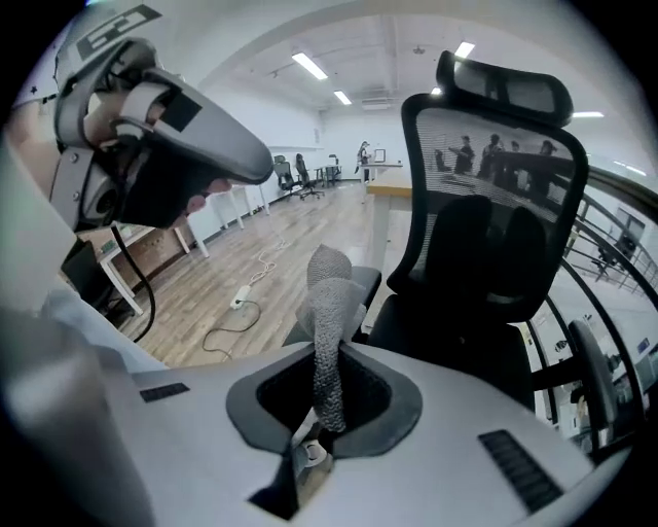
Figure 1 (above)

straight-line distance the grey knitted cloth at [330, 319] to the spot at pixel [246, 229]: 115 inches
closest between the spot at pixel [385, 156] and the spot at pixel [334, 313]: the spot at pixel [334, 313]
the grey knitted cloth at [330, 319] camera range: 4 inches
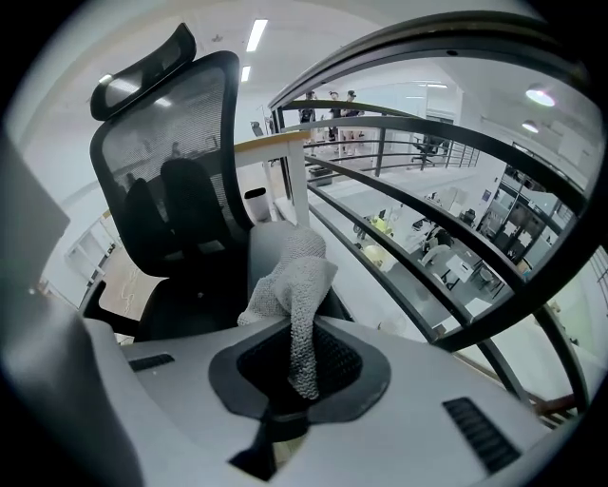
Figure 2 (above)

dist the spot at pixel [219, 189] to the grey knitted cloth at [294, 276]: 12 inches
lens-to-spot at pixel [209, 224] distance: 13 inches
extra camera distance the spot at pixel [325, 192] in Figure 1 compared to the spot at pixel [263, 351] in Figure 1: 135 inches
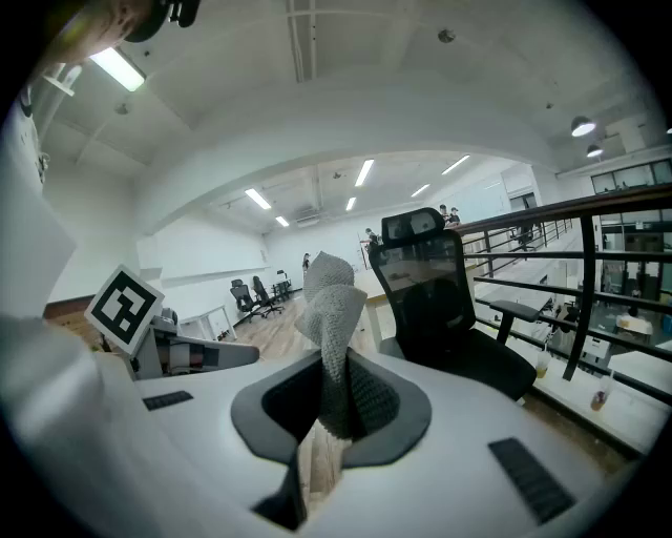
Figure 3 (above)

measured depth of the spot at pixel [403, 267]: 30 inches
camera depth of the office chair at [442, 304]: 28 inches
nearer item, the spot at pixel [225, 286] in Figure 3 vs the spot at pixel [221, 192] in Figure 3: the spot at pixel [221, 192] in Figure 3
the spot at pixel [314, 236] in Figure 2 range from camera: 5 inches
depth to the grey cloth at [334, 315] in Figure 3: 4 inches
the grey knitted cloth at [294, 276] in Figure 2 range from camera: 4 inches
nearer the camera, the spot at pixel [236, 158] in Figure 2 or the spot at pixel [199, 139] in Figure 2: the spot at pixel [199, 139] in Figure 2
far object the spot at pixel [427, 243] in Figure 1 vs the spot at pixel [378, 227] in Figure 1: the spot at pixel [378, 227] in Figure 1
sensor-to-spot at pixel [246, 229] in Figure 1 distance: 99 inches
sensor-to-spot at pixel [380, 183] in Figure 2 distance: 15 inches
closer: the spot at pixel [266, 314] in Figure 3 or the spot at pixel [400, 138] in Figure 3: the spot at pixel [400, 138] in Figure 3
